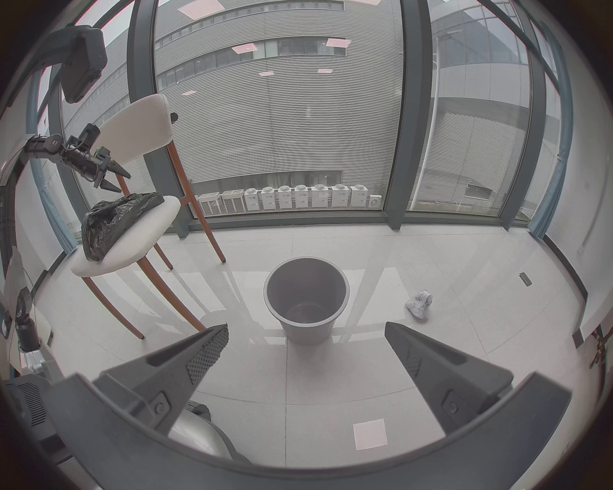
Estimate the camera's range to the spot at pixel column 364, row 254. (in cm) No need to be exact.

Approximately 81 centimeters

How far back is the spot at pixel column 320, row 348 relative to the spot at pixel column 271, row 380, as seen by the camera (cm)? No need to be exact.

Approximately 8 centimeters

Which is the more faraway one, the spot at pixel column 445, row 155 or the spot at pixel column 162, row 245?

The spot at pixel column 162, row 245

